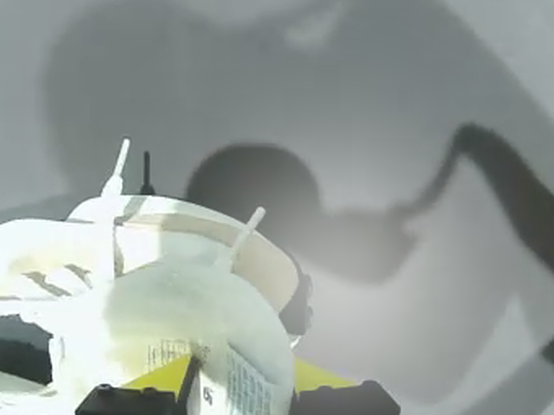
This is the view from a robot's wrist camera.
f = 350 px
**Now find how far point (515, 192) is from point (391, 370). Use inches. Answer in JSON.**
{"result_in": 5.9}

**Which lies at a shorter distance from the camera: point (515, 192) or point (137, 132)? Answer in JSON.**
{"result": "point (137, 132)"}

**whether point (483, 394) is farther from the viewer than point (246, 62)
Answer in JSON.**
{"result": true}

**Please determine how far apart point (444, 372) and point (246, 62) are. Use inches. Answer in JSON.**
{"result_in": 9.4}

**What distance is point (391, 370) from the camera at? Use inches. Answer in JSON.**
{"result_in": 7.9}

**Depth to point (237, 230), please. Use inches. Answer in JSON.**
{"result_in": 6.3}

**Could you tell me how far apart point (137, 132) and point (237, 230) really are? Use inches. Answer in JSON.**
{"result_in": 2.9}

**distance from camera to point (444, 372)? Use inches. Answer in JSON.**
{"result_in": 8.2}

